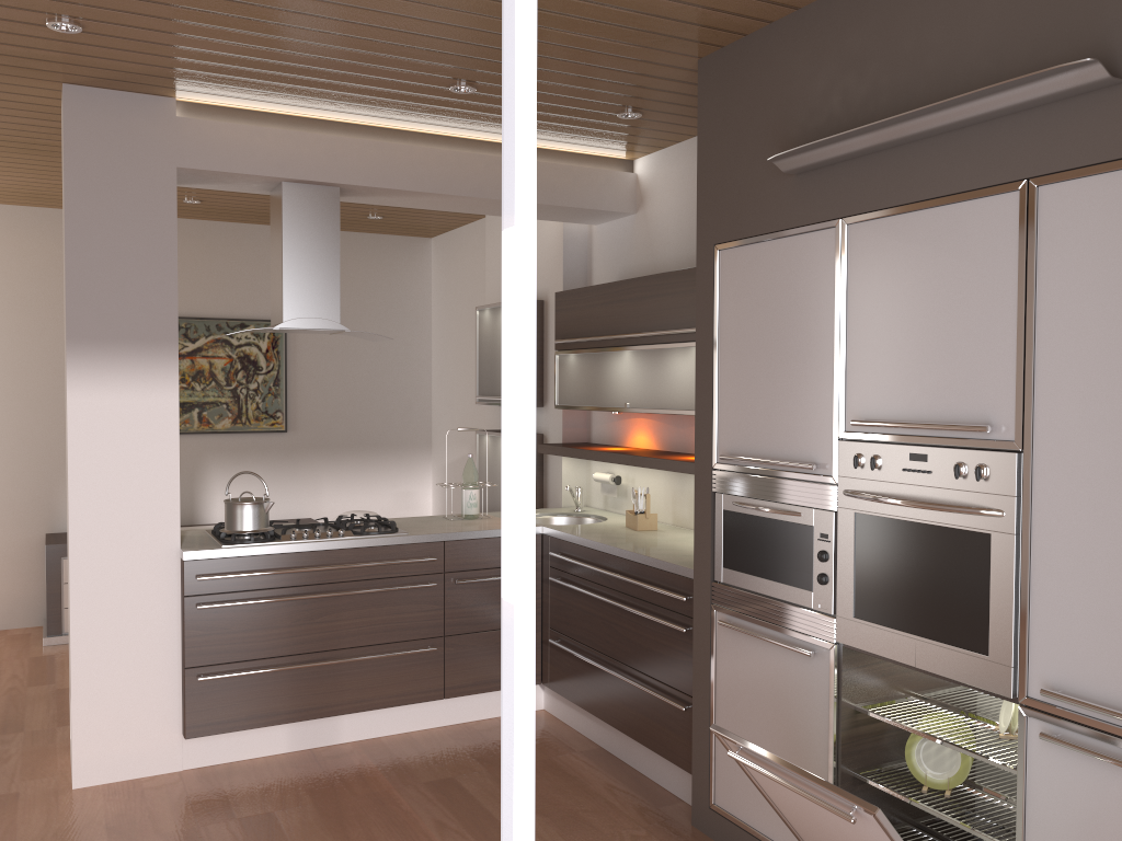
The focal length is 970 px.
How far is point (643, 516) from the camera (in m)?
4.47
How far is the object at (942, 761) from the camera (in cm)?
275.5
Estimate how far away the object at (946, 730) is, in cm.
284.0
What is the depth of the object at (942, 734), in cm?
279.7
